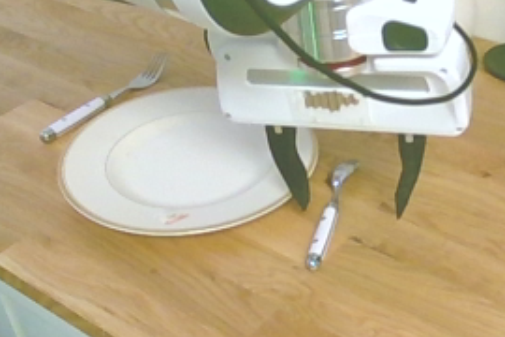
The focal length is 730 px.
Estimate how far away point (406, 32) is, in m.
0.488
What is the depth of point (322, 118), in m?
0.572
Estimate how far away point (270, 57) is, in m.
0.546
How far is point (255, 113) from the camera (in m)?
0.585
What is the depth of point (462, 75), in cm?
51.6
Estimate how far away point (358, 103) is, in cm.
55.4
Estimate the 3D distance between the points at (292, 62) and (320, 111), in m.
0.045
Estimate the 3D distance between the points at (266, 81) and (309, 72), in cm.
3.7
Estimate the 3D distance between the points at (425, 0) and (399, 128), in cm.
10.0
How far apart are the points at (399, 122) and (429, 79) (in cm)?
4.6
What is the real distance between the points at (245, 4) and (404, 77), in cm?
17.1
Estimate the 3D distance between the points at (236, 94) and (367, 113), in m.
0.106
